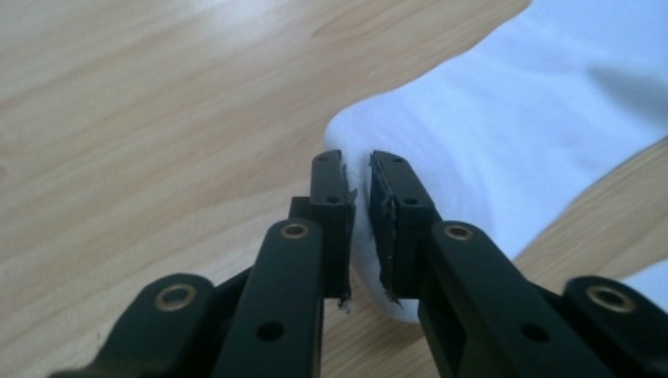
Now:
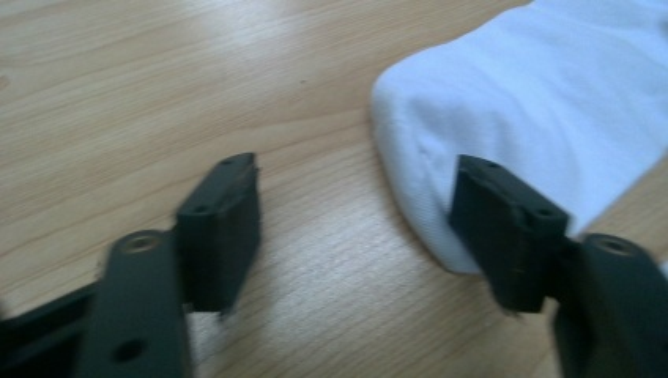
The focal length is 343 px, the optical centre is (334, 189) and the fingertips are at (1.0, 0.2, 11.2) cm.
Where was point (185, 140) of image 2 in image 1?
[160, 220]
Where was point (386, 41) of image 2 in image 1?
[334, 104]
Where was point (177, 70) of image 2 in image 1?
[150, 148]
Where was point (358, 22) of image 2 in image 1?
[309, 85]
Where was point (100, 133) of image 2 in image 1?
[88, 216]
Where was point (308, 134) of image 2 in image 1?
[264, 207]
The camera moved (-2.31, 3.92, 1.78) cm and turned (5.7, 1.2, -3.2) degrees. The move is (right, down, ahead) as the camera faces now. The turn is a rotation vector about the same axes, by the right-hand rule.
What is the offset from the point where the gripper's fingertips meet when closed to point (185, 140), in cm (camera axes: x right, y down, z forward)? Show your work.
Match in image 1: (160, 220)
Lens distortion: small
Corrected for the turn = (160, 220) rotated by (-5.7, -1.2, 3.2) degrees = (146, 245)
Shift in y = 245 - 140 = 105 px
Pixels from centre = 245 - 189 = 56 px
Depth = (focal length * move down - pixels from centre * move ahead) / shift = (343 * 3.92 - 56 * 1.78) / 105 = (1344.56 - 99.68) / 105 = 1244.88 / 105 = 11.9 cm
Right of the camera = (x - centre x) * depth / focal length = (185 - 334) * 11.9 / 343 = -5.2 cm
Down from the camera = (y - centre y) * depth / focal length = (140 - 189) * 11.9 / 343 = -1.7 cm
Offset = (right, down, depth) - fingertips = (-5.2, -1.7, 11.9) - (1.0, 0.2, 11.2) = (-6.2, -1.9, 0.7) cm
Between the fingers? no
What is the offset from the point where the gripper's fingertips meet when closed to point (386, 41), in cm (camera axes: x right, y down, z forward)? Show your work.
Match in image 1: (334, 104)
Lens distortion: small
Corrected for the turn = (334, 104) rotated by (-5.7, -1.2, 3.2) degrees = (331, 139)
Shift in y = 139 - 41 = 98 px
Pixels from centre = 139 - 189 = -50 px
Depth = (focal length * move down - pixels from centre * move ahead) / shift = (343 * 3.92 - (-50) * 1.78) / 98 = (1344.56 - (-89)) / 98 = 1433.56 / 98 = 14.6 cm
Right of the camera = (x - centre x) * depth / focal length = (386 - 334) * 14.6 / 343 = 2.2 cm
Down from the camera = (y - centre y) * depth / focal length = (41 - 189) * 14.6 / 343 = -6.3 cm
Offset = (right, down, depth) - fingertips = (2.2, -6.3, 14.6) - (1.0, 0.2, 11.2) = (1.2, -6.5, 3.4) cm
Between the fingers? no
